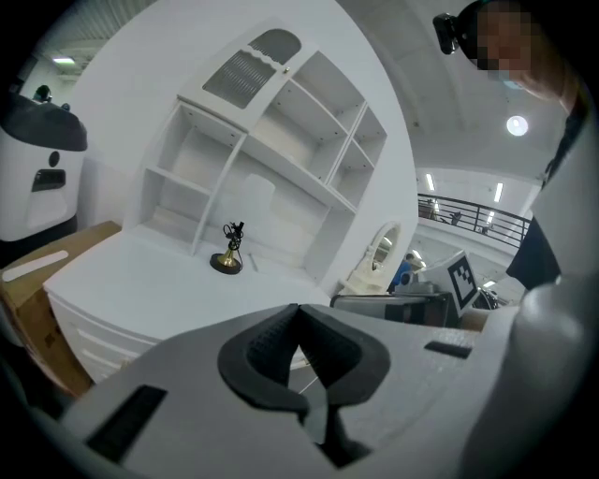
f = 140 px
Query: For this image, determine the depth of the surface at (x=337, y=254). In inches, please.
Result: 32.6 inches
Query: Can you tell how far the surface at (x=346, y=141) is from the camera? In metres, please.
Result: 0.618 metres
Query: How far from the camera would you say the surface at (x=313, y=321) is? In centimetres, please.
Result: 8.8 centimetres
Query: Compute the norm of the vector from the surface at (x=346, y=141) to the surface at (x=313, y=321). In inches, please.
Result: 31.5 inches
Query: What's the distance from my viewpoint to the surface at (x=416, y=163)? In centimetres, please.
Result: 334.2 centimetres
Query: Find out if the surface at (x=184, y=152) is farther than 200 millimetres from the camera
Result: yes
